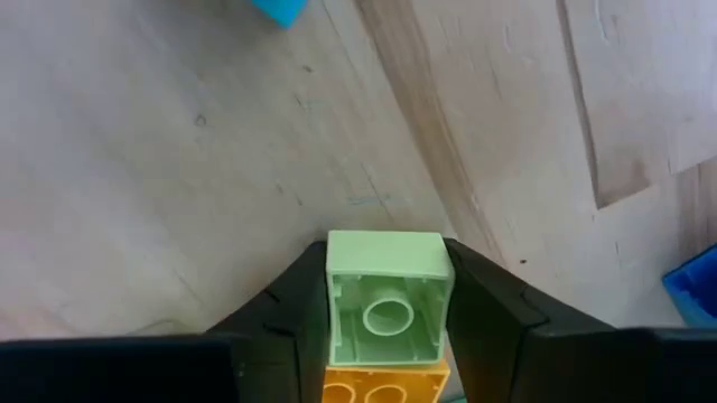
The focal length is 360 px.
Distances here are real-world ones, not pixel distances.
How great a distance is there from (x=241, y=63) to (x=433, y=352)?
0.09 m

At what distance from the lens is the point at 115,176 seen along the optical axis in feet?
0.30

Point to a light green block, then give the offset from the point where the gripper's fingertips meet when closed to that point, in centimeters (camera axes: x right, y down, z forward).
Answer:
(388, 301), offset (-0.2, 0.8, -1.4)

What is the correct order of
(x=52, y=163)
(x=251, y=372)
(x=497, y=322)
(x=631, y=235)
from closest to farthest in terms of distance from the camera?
1. (x=251, y=372)
2. (x=497, y=322)
3. (x=52, y=163)
4. (x=631, y=235)

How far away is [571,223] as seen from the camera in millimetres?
116

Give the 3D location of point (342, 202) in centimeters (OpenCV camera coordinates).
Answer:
(-0.4, 0.0, 10.3)

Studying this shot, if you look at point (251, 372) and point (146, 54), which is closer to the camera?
point (251, 372)

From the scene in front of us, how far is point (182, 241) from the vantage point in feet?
0.34

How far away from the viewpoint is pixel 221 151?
3.63 inches

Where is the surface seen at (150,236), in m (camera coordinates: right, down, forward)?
(-0.057, 0.010, 0.100)

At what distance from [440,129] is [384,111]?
16 millimetres

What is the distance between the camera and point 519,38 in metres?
0.09

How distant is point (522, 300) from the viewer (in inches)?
2.70

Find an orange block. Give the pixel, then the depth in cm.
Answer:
[381, 385], 10.4 cm

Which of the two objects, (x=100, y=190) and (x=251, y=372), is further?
(x=100, y=190)

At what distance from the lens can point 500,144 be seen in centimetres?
10.1

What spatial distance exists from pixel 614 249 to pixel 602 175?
0.103 ft

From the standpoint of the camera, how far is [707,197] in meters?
0.12

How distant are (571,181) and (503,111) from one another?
34 mm
